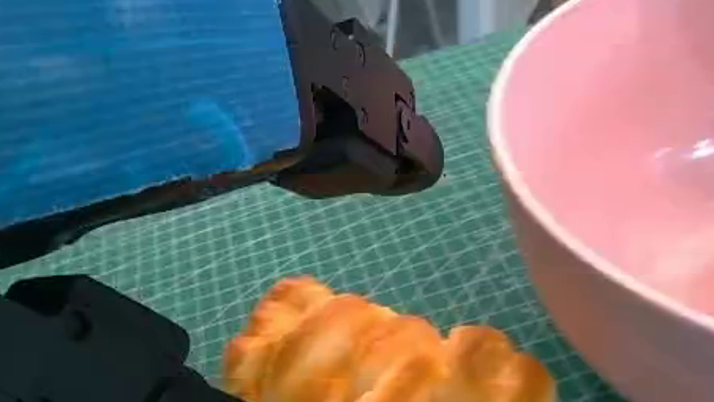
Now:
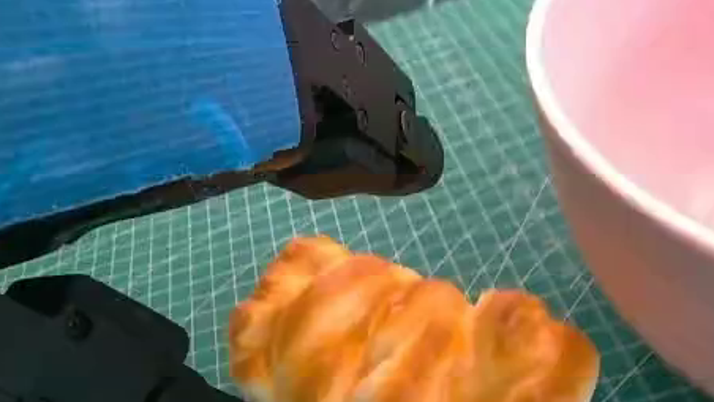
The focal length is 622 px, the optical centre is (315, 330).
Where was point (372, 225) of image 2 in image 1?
[349, 265]
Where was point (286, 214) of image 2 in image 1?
[268, 254]
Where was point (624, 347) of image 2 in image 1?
[577, 374]
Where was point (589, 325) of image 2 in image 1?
[547, 355]
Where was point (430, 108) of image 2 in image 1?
hidden
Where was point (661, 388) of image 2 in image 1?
out of view
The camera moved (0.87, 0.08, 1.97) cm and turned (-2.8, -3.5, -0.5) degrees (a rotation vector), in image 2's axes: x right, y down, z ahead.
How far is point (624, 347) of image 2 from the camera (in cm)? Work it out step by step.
Match in image 1: (577, 374)
Lens distortion: small
With the camera's turn undone = (577, 374) rotated by (2.8, 3.5, 0.5) degrees = (622, 347)
Shift in x = 622 - 624 = -2 px, too small to triangulate
Depth by eye: about 19.9 cm
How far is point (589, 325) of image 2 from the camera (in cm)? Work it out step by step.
Match in image 1: (547, 355)
Lens distortion: small
With the camera's turn undone = (547, 355) rotated by (2.8, 3.5, 0.5) degrees = (591, 327)
Shift in x = 591 - 589 = 2 px, too small to triangulate
Depth by eye: about 20.7 cm
